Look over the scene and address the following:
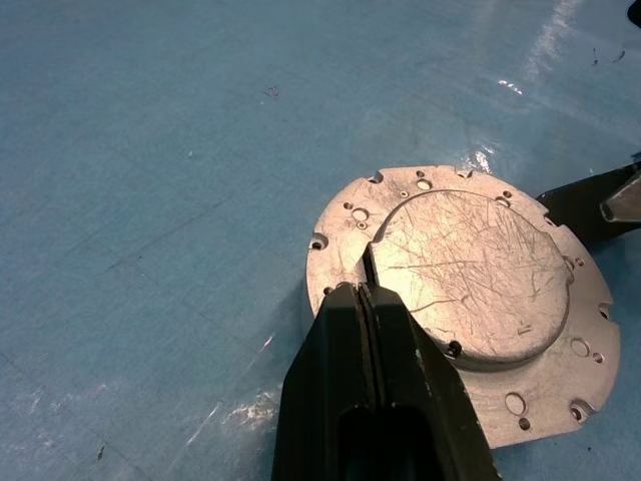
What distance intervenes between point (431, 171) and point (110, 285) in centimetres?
12.1

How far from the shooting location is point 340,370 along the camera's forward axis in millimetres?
66

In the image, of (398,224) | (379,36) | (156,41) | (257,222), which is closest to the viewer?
(398,224)

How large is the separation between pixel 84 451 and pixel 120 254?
6.8 cm

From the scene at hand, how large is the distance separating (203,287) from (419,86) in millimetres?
178

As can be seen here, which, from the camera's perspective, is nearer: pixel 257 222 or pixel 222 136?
pixel 257 222

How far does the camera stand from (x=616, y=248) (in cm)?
18.5

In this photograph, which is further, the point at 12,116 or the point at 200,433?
the point at 12,116

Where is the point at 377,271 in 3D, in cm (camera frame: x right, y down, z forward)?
(1.5, 0.7, 10.4)

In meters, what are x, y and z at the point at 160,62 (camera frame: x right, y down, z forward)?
(-0.091, -0.102, 0.219)

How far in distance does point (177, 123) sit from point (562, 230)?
0.173 metres

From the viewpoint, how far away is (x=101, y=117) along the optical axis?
0.622 feet

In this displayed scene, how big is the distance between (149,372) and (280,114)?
5.49 inches

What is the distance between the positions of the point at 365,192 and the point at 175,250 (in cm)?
7.9

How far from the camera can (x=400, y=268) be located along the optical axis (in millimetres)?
105

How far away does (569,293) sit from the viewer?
11.2 cm

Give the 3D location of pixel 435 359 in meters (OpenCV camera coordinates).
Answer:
(0.020, 0.021, 0.071)

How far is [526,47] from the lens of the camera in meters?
0.287

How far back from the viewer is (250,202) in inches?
6.74

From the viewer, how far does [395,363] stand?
0.067 meters

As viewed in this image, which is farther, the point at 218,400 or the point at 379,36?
the point at 379,36

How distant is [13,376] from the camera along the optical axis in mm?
121

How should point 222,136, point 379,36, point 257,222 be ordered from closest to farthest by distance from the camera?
point 257,222 → point 222,136 → point 379,36
